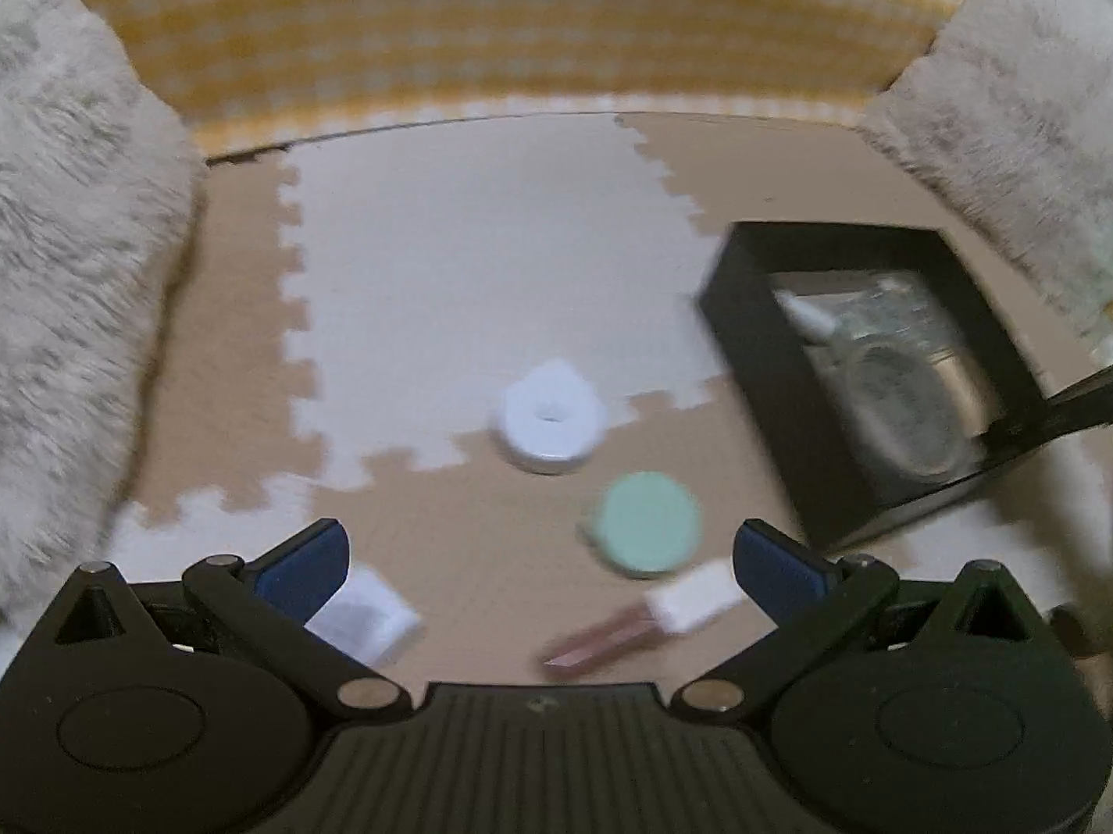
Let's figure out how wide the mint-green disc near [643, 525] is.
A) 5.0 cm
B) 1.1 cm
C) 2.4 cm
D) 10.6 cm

A) 5.0 cm

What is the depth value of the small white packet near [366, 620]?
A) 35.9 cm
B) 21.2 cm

B) 21.2 cm

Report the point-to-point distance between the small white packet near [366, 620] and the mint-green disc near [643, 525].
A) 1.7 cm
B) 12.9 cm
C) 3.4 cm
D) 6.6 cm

B) 12.9 cm

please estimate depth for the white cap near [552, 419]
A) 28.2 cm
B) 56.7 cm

A) 28.2 cm

